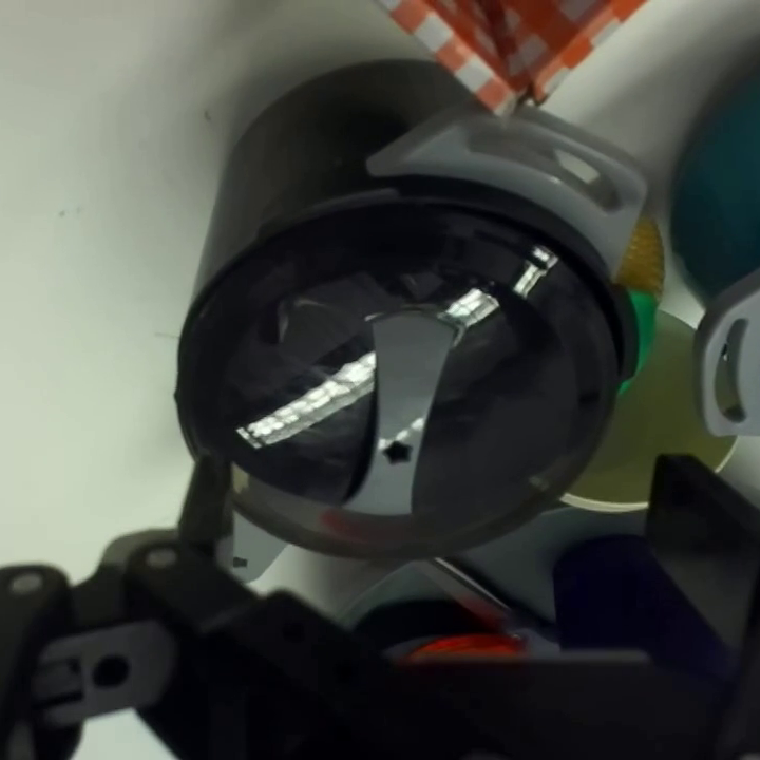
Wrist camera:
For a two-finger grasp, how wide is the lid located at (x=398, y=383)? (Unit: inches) 4.2 in
